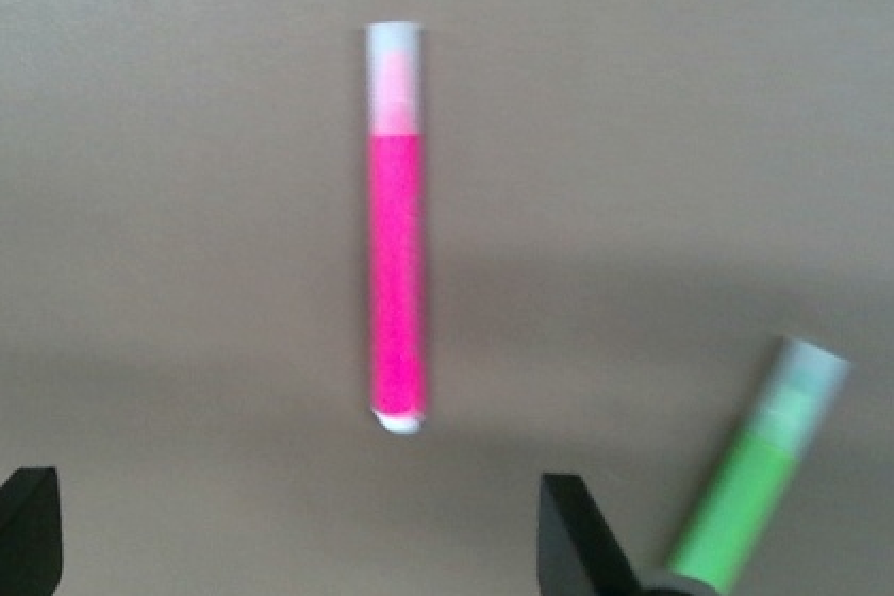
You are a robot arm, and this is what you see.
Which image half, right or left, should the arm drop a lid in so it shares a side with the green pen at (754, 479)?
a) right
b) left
a

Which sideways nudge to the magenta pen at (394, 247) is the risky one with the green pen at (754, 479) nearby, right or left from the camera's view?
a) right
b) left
a

